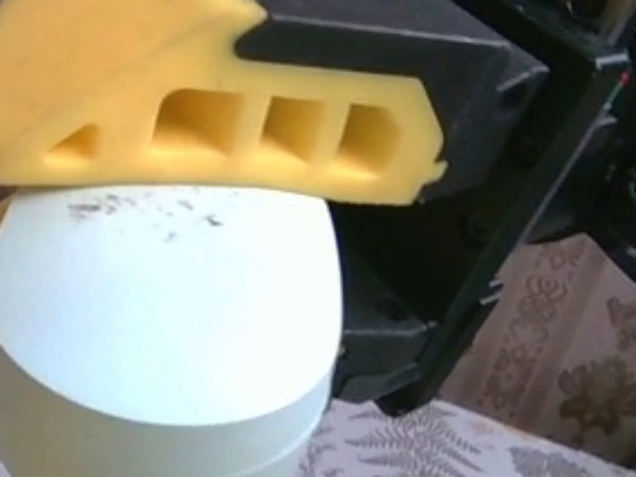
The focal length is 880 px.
Q1. depth from camera for the charging case near (160,366)
(A) 3 in
(B) 6 in
A1. A

Q2. Give me the range from the camera to the point at (128,354).
(A) 2 in
(B) 1 in
(C) 6 in
(D) 3 in
A2. D

Q3. Check: the point at (97,151) nearer than 1.8 in to camera?
(A) No
(B) Yes
A3. A

